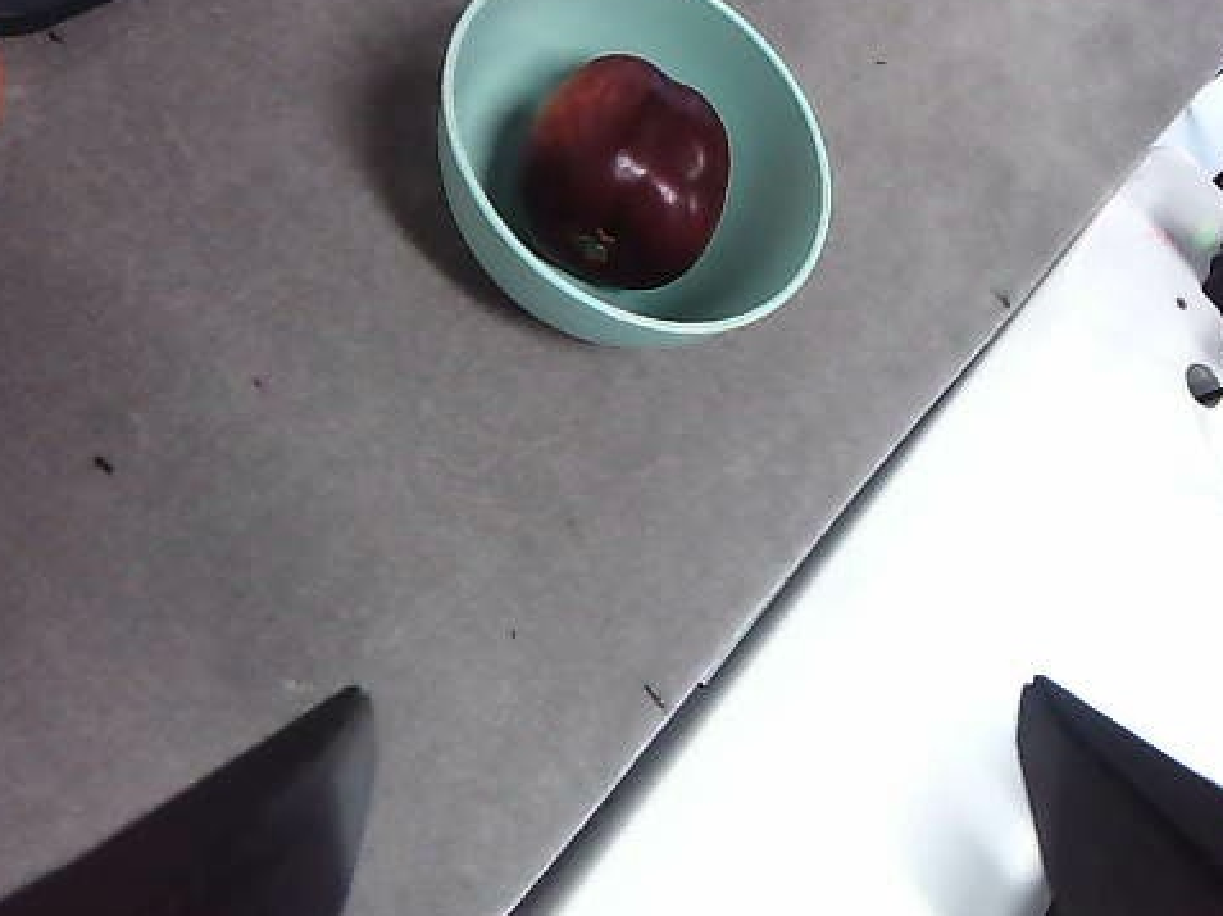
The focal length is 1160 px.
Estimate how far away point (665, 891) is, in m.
0.322
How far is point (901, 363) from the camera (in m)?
0.422
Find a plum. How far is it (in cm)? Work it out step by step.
Location: (624, 173)
Opposite edges: (533, 116), (714, 233)
Size in the image = √((714 - 533)² + (233 - 116)²) = 216 px
Physical size ≈ 6.3 cm
Distance from the camera = focal length × physical size / size in the image = 1160 × 6.3 / 216 = 33.8 cm
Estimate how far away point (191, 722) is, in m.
0.281
